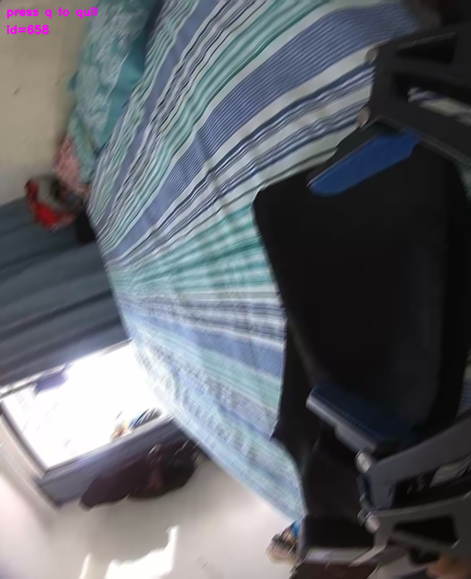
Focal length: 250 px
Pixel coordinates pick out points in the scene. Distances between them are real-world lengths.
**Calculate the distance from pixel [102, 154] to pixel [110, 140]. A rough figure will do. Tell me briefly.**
Straight line: 14 cm.

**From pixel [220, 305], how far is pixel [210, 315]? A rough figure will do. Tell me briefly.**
About 6 cm apart.

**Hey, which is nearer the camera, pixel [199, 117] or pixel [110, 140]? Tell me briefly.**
Pixel [199, 117] is closer to the camera.

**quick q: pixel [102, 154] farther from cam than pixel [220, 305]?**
Yes

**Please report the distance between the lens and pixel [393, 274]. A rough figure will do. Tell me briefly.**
It's 15 cm away.

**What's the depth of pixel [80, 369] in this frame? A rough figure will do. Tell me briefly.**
It's roughly 270 cm from the lens.

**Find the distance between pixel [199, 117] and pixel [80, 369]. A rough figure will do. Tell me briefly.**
Just about 337 cm.

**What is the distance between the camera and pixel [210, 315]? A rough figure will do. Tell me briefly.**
Approximately 47 cm.

